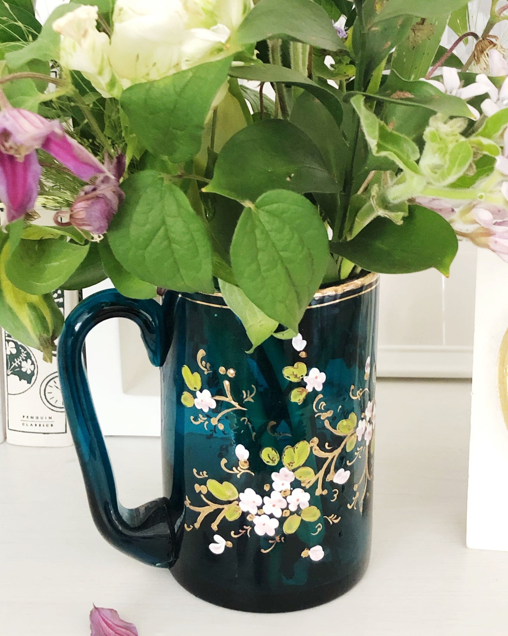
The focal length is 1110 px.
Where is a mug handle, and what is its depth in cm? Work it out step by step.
Location: (88, 438)
Endpoints: (94, 295), (130, 555)
Size in pixels = √((130 − 94)² + (555 − 295)²) = 262 px
Actual size ≈ 11.6 cm
Depth = focal length × actual size ÷ size in pixels = 1110 × 11.6 ÷ 262 = 49.1 cm
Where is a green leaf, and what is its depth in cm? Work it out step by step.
Location: (280, 255)
Endpoints: (279, 190), (281, 324)
Size in pixels = √((281 − 279)² + (324 − 190)²) = 134 px
Actual size ≈ 4.4 cm
Depth = focal length × actual size ÷ size in pixels = 1110 × 4.4 ÷ 134 = 36.4 cm
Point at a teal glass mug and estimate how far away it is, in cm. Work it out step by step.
Location: (244, 447)
Endpoints: (185, 294), (305, 607)
Size in pixels = √((305 − 185)² + (607 − 294)²) = 335 px
Actual size ≈ 14.5 cm
Depth = focal length × actual size ÷ size in pixels = 1110 × 14.5 ÷ 335 = 48.0 cm
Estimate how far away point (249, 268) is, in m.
0.37
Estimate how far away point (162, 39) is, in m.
0.34
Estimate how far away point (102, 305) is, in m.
0.47
